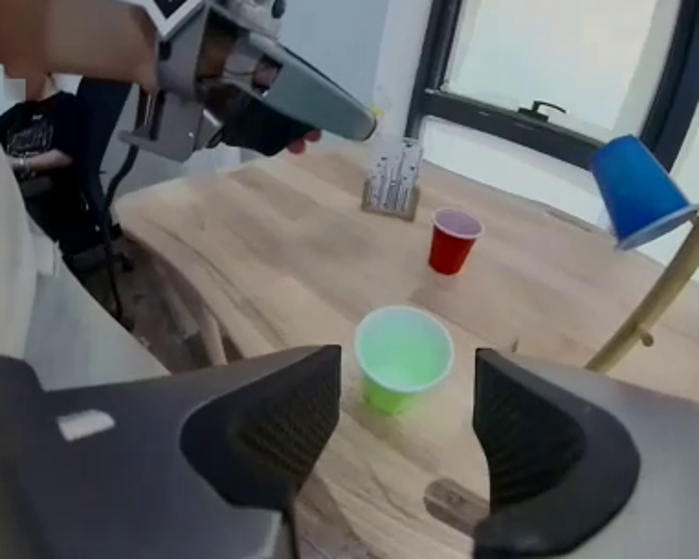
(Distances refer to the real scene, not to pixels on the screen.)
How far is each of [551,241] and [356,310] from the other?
1.455ft

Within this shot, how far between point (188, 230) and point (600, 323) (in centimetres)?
63.5

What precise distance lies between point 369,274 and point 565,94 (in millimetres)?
960

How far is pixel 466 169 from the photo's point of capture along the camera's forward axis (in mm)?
1002

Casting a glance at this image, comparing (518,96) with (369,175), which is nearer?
(369,175)

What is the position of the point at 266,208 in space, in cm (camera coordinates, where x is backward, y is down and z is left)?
(-47.8, -12.0, 14.8)

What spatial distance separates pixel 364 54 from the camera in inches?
27.99

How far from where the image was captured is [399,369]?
25.0 cm

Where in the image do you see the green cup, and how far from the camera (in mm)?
(404, 360), 245 mm

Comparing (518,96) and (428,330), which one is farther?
(518,96)

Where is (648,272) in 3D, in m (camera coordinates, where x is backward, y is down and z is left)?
(-0.409, 0.027, -0.653)

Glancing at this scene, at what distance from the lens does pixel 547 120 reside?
27.76 inches

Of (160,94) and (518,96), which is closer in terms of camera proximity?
(160,94)

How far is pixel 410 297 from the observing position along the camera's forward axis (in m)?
0.350

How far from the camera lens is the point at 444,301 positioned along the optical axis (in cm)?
34.7

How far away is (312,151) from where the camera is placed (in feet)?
2.362

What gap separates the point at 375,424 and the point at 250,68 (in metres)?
0.280

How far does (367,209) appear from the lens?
499 millimetres
